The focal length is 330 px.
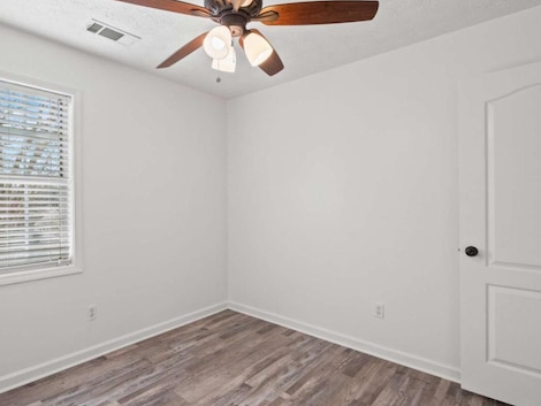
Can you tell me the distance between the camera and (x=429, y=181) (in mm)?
2758

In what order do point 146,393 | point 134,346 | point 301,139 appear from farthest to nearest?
point 301,139 > point 134,346 > point 146,393

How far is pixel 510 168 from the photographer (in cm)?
236

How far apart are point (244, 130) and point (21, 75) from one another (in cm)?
227

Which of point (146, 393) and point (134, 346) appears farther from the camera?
point (134, 346)

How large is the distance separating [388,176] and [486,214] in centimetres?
75

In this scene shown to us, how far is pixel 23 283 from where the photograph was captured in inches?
89.3

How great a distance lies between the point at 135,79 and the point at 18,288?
206 centimetres

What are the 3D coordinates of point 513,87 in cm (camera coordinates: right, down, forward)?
(157, -75, 235)

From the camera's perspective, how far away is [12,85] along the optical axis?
2.22 m

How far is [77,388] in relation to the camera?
2246 millimetres

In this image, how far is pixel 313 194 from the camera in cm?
338

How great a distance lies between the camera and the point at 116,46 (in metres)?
2.54

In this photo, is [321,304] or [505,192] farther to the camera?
[321,304]

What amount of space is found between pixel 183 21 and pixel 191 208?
1.95 meters

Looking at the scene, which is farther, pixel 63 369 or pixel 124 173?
pixel 124 173

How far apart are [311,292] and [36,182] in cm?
268

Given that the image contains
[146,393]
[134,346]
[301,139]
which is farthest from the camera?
[301,139]

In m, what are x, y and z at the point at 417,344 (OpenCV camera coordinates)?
(1.16, 1.14, 2.82)

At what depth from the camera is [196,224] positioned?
3.67 meters

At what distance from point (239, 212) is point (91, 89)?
81.4 inches

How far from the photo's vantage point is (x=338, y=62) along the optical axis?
3.10 meters

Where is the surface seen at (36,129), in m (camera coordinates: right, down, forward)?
(-1.84, -0.58, 2.36)
